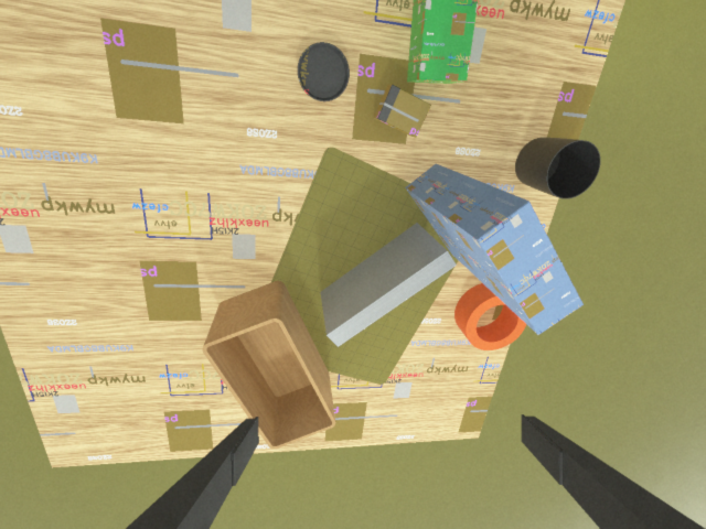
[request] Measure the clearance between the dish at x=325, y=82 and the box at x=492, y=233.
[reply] 16 cm.
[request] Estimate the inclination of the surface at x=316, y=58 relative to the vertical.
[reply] 90 deg.
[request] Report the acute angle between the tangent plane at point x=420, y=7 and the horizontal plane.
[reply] 89 deg.
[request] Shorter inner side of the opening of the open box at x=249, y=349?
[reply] 10 cm.
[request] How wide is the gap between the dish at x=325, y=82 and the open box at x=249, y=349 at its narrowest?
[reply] 27 cm.
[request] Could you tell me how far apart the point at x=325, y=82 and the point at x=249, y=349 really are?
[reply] 43 cm.
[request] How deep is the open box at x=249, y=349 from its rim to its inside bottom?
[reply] 10 cm.
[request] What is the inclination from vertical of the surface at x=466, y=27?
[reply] 90 deg.
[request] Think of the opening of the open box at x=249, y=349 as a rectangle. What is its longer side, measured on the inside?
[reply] 21 cm.
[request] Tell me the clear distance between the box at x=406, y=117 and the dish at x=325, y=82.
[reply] 5 cm.
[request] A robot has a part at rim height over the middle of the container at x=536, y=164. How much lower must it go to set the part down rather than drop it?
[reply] 8 cm.
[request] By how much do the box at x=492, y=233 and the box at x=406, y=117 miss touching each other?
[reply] 6 cm.
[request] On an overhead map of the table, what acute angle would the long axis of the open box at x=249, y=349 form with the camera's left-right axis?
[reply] 71 deg.
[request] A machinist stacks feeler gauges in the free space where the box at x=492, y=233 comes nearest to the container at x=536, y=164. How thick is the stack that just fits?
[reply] 9 cm.
